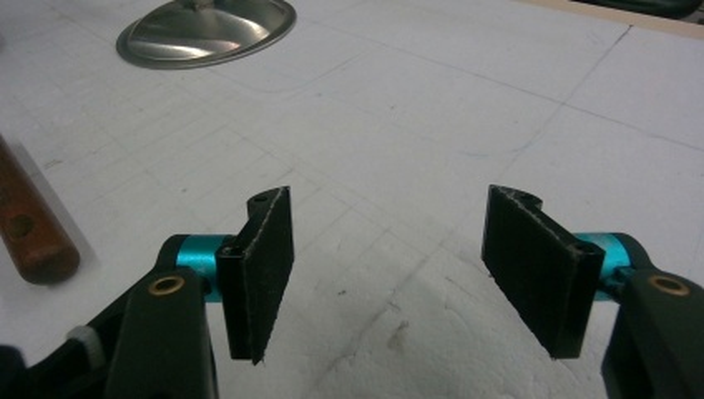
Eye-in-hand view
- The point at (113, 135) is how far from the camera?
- Roughly 20.5 cm from the viewpoint.
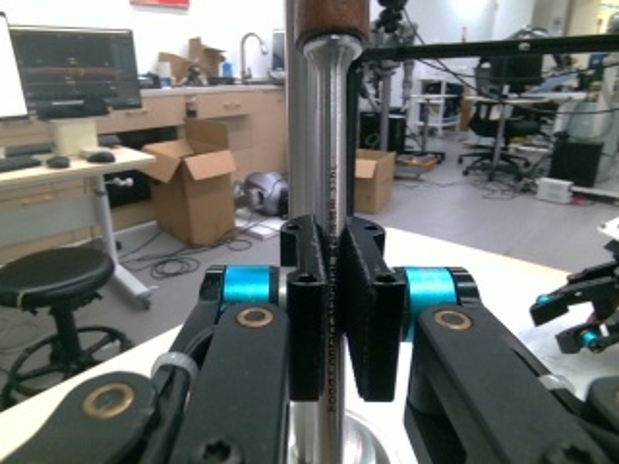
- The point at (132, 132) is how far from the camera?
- Roughly 248.9 cm from the viewpoint.
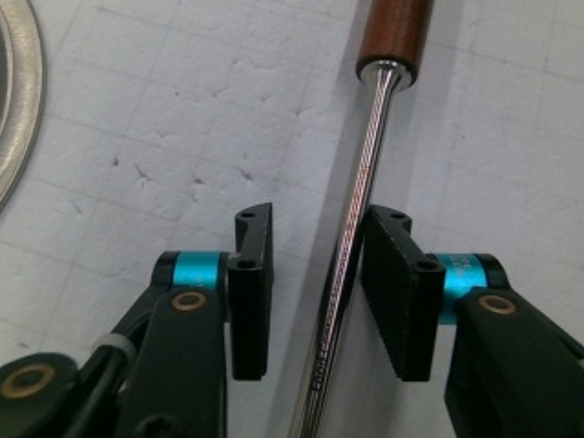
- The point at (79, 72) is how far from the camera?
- Roughly 12.1 cm from the viewpoint.
